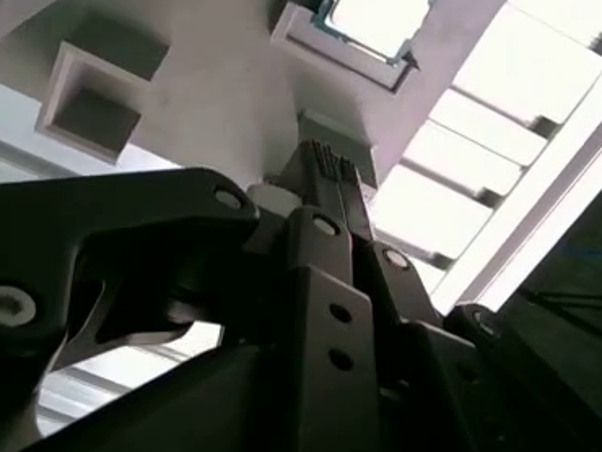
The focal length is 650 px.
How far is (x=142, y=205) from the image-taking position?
102 mm

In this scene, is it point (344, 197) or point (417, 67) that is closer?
point (344, 197)

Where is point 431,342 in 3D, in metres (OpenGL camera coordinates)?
(0.020, -0.018, -0.099)

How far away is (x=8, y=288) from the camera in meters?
0.075

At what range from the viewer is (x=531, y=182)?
29.6cm

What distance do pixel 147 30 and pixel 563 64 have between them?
0.170m

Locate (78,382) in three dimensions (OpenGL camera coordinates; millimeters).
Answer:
(-128, -91, -366)

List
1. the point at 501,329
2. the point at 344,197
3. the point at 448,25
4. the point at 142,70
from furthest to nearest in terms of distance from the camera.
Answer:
the point at 448,25, the point at 142,70, the point at 344,197, the point at 501,329

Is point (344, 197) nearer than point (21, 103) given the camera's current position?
Yes

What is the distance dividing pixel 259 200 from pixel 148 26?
148 millimetres

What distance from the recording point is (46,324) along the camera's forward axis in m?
0.073

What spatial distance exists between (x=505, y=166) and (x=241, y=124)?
119 millimetres

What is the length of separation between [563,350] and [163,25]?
138.1 cm

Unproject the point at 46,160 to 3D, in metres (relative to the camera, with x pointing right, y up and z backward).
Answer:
(-0.117, 0.030, -0.291)

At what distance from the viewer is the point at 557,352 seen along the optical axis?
56.44 inches

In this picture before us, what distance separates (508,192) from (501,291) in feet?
0.184

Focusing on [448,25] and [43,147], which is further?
[43,147]

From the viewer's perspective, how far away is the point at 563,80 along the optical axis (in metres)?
0.271

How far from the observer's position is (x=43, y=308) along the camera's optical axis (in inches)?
2.94

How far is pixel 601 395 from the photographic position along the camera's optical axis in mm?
1506

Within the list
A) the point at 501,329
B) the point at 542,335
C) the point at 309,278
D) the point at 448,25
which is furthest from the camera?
the point at 542,335

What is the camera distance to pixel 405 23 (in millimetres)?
239

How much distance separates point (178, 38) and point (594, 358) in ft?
4.670
